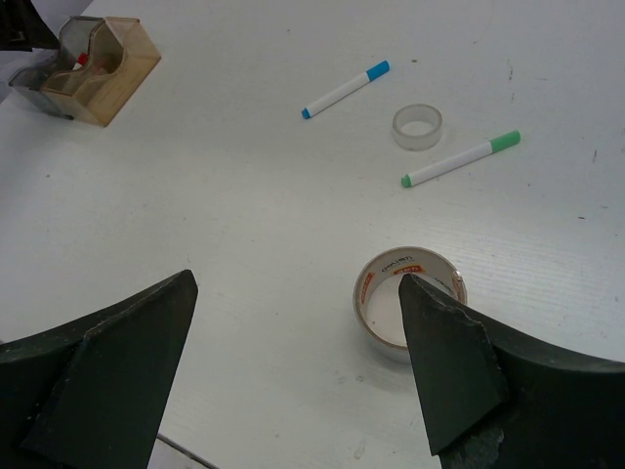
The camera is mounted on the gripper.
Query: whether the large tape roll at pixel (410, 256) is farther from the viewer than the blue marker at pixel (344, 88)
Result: no
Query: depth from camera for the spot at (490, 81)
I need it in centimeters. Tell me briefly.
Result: Looking through the camera, the spot at (490, 81) is about 42.1 centimeters away.
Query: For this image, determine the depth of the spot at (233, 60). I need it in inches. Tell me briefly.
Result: The distance between the lens and the spot at (233, 60) is 22.1 inches.
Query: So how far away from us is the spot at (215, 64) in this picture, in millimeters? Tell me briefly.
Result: The spot at (215, 64) is at a depth of 569 millimeters.
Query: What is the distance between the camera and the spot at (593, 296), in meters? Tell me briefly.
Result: The spot at (593, 296) appears at a camera distance of 0.296 meters.
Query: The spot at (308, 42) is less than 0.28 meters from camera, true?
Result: no
